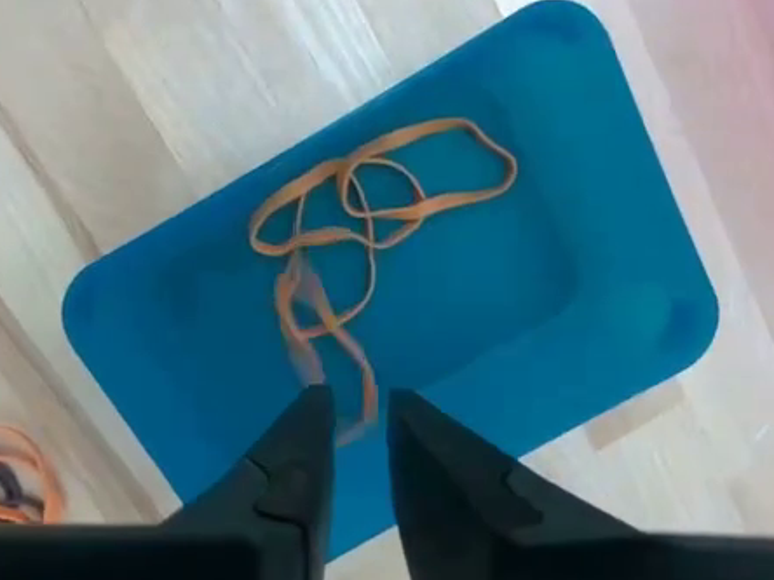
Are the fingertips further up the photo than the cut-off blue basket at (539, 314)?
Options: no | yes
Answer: no
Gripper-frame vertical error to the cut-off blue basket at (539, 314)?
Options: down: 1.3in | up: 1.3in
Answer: down: 1.3in
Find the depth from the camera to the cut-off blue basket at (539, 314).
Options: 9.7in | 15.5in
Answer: 9.7in
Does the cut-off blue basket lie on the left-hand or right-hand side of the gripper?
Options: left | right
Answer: right
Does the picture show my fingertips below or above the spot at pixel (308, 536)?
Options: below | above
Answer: above
